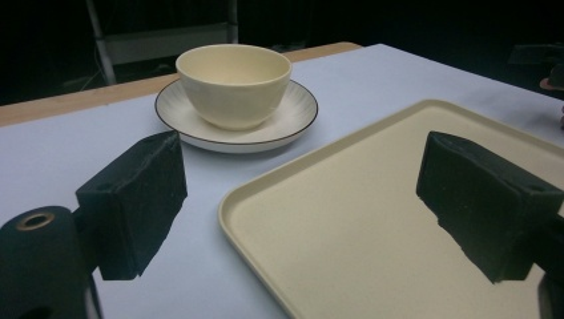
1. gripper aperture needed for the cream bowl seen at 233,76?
~10.2 cm.
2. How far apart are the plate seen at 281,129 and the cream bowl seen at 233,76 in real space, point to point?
~10.0 cm.
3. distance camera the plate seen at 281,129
~33.0 cm.
